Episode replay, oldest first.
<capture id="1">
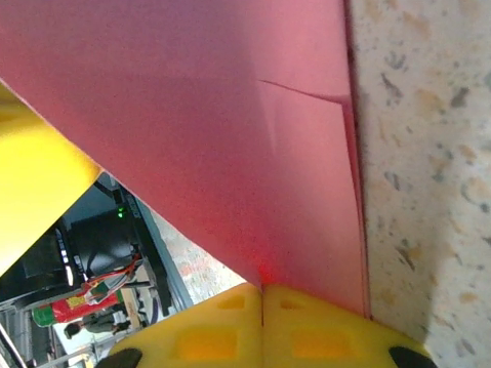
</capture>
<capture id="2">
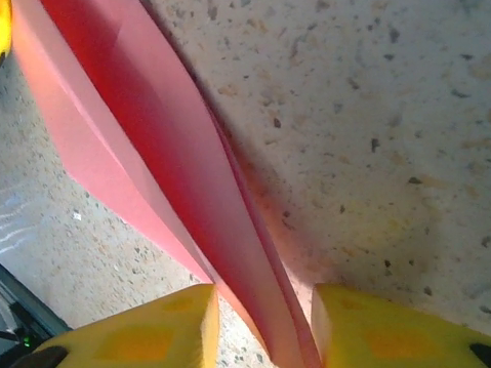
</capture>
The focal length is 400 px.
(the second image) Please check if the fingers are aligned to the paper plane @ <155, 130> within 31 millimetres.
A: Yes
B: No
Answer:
B
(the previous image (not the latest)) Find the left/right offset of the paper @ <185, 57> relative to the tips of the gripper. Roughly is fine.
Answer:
15 millimetres left
